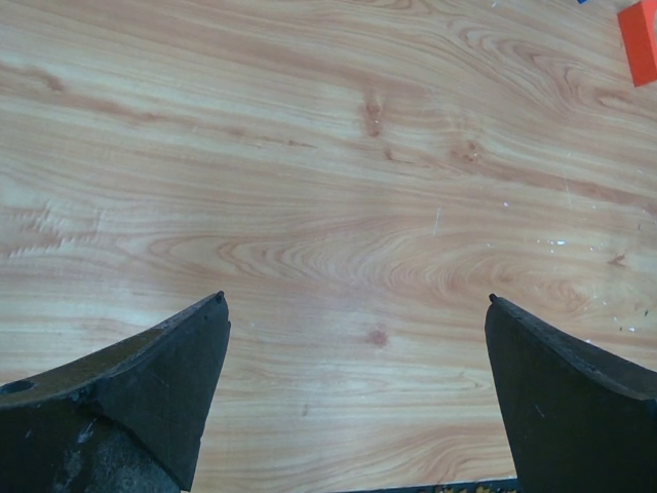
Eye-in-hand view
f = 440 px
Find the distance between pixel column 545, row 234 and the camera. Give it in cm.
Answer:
38.8 cm
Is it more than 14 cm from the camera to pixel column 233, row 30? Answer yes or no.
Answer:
yes
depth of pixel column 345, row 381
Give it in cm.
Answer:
33.0 cm
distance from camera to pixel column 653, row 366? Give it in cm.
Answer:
42.5 cm
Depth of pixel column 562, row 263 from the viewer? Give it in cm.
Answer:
39.2 cm
